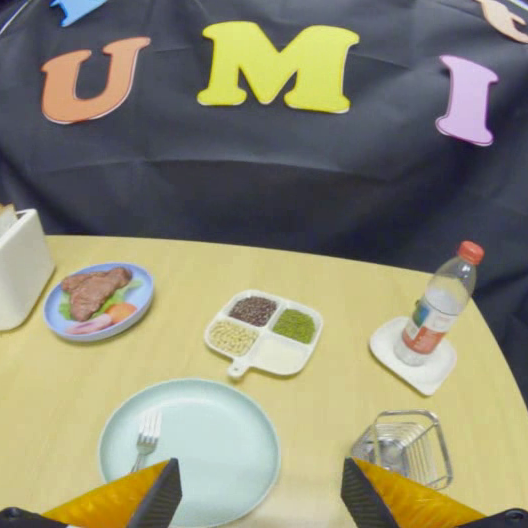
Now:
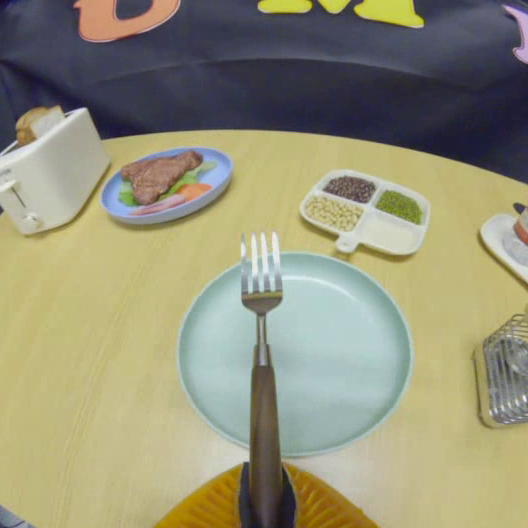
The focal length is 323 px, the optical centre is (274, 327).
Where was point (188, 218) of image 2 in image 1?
[114, 338]
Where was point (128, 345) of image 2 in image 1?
[64, 445]
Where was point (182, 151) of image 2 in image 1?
[115, 267]
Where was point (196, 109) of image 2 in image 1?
[134, 214]
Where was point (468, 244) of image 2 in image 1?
[356, 354]
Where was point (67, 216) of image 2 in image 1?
[16, 321]
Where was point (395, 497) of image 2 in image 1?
out of view
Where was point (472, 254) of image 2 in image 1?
[359, 363]
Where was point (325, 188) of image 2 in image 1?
[230, 311]
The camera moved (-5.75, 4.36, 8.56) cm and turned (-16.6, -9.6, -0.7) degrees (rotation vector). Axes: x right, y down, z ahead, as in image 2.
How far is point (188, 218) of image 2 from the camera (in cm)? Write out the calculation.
In image 1: (114, 338)
Lens distortion: too large to triangulate
Depth ≈ 39.5 cm
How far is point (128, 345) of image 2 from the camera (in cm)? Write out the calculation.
In image 1: (64, 445)
Lens distortion: too large to triangulate
Depth ≈ 29.9 cm
